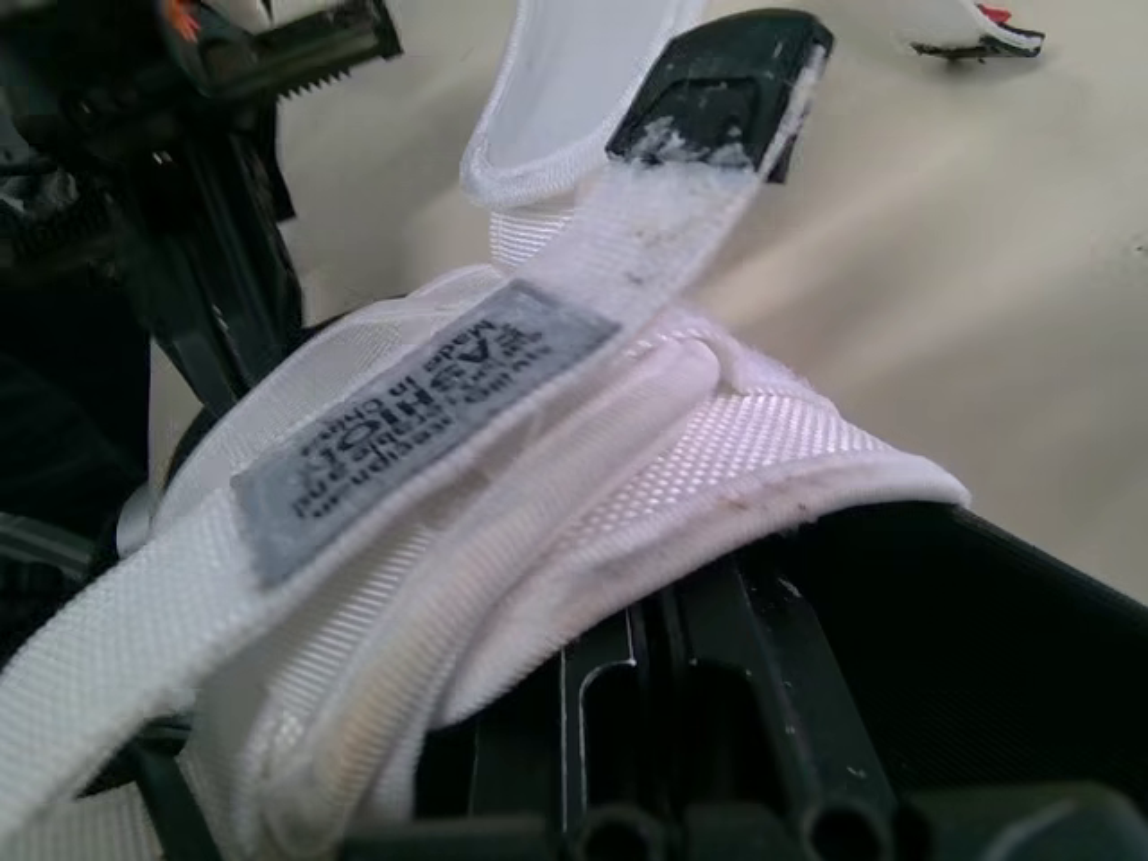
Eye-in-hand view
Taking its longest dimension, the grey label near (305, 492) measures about 3.6 cm.
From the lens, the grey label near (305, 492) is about 6.2 cm away.
